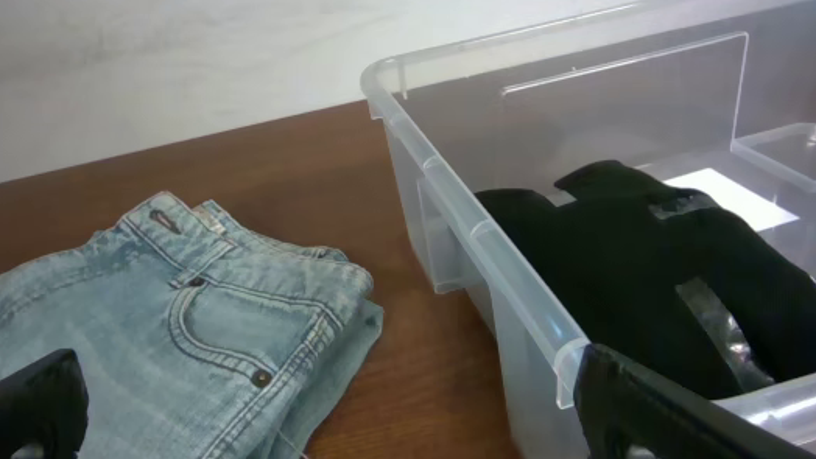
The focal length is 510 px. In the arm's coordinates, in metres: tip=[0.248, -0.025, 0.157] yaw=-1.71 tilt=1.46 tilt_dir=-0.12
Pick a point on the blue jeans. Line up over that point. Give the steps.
Blue jeans: at (217, 319)
Spot straight below the gripper: below the image
Error right in the image ≈ -0.093 m
Error up in the image ≈ 0.153 m
Image right, in the arm's axes = (cos(yaw), sin(yaw)) = (cos(-1.71), sin(-1.71)) = (-0.139, -0.990)
Image up, in the arm's axes = (-sin(yaw), cos(yaw)) = (0.990, -0.139)
Move = error right × image right + error up × image up = -0.093 × (-0.139, -0.990) + 0.153 × (0.990, -0.139) = (0.164, 0.071) m
Target = tip + move = (0.248, -0.025) + (0.164, 0.071) = (0.412, 0.046) m
Length of the move = √(0.164² + 0.071²) = 0.179 m
Lined up already (within 0.02 m)? 0.179 ≥ 0.02, so no
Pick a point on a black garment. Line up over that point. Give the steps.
Black garment: at (619, 246)
Spot straight below the gripper: below the image
Error right in the image ≈ 0.129 m
Error up in the image ≈ 0.138 m
Image right, in the arm's axes = (cos(yaw), sin(yaw)) = (cos(-1.71), sin(-1.71)) = (-0.139, -0.990)
Image up, in the arm's axes = (-sin(yaw), cos(yaw)) = (0.990, -0.139)
Move = error right × image right + error up × image up = 0.129 × (-0.139, -0.990) + 0.138 × (0.990, -0.139) = (0.119, -0.147) m
Target = tip + move = (0.248, -0.025) + (0.119, -0.147) = (0.367, -0.172) m
Length of the move = √(0.119² + (-0.147)²) = 0.189 m
Lined up already (within 0.02 m)? 0.189 ≥ 0.02, so no
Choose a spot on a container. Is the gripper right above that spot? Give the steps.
Container: at (673, 84)
Spot straight below the gripper: below the image
Error right in the image ≈ 0.242 m
Error up in the image ≈ 0.303 m
Image right, in the arm's axes = (cos(yaw), sin(yaw)) = (cos(-1.71), sin(-1.71)) = (-0.139, -0.990)
Image up, in the arm's axes = (-sin(yaw), cos(yaw)) = (0.990, -0.139)
Move = error right × image right + error up × image up = 0.242 × (-0.139, -0.990) + 0.303 × (0.990, -0.139) = (0.266, -0.282) m
Target = tip + move = (0.248, -0.025) + (0.266, -0.282) = (0.514, -0.307) m
Length of the move = √(0.266² + (-0.282)²) = 0.388 m
Lined up (within 0.02 m)? 0.388 ≥ 0.02, so no
